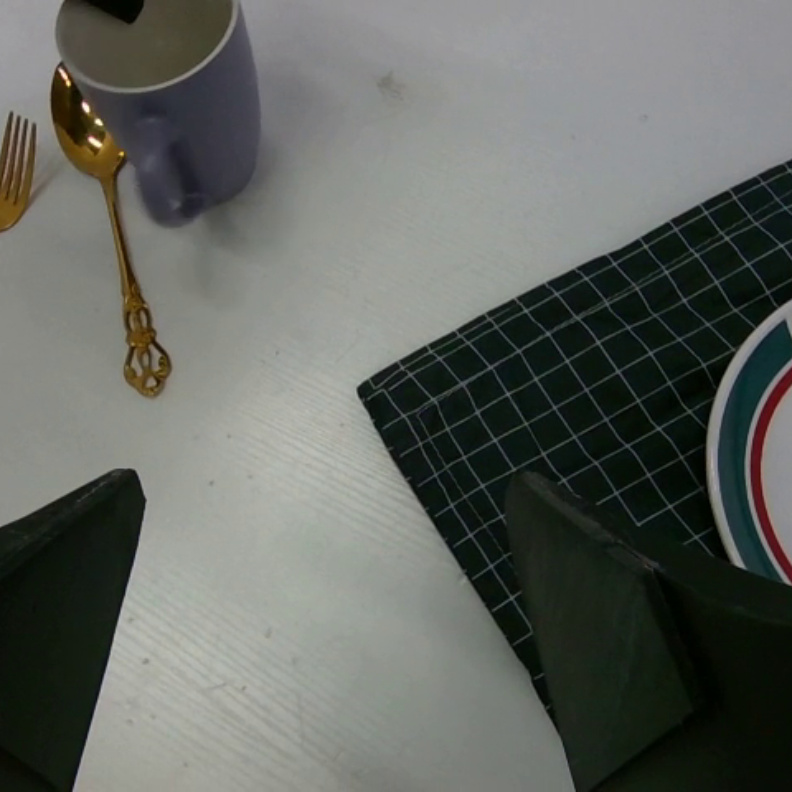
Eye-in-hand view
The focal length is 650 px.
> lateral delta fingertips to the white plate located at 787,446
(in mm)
212 mm right
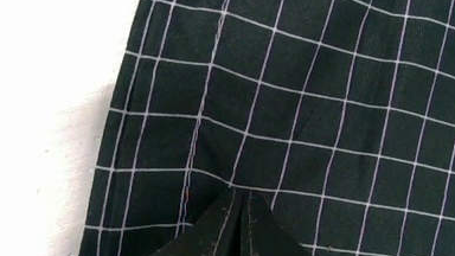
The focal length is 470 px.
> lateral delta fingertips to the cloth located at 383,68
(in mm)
47 mm right
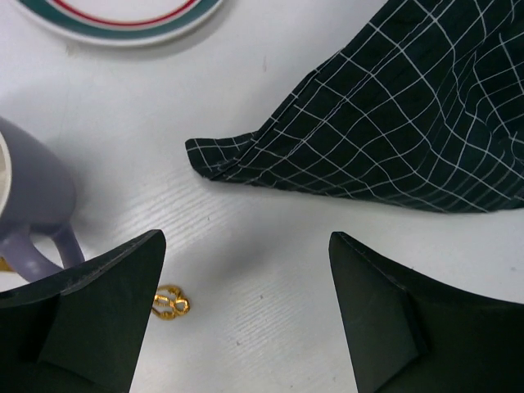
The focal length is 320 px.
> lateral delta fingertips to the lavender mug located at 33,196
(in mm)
109 mm left
